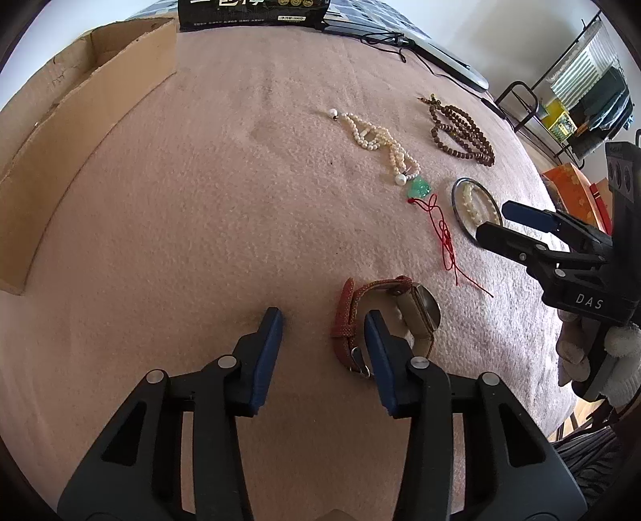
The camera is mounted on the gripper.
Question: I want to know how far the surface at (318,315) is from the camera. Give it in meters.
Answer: About 0.126 m.

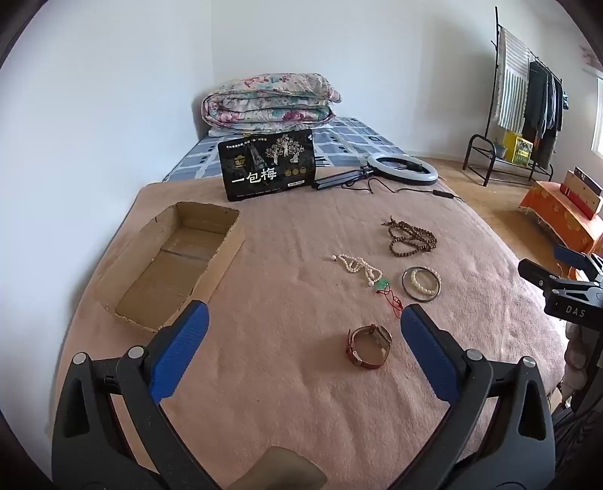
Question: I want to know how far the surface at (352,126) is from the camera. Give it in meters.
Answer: About 1.302 m.

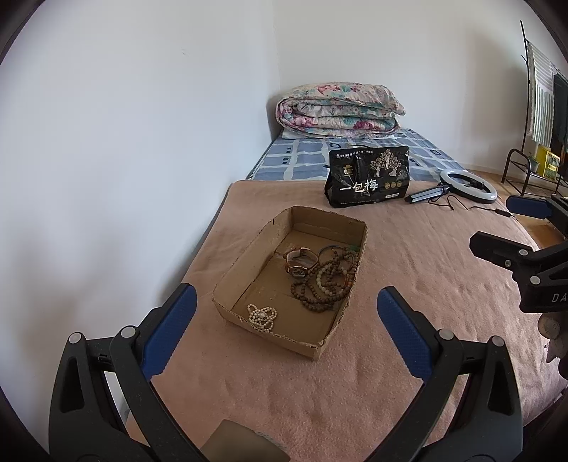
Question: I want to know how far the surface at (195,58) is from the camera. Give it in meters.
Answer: About 0.391 m.

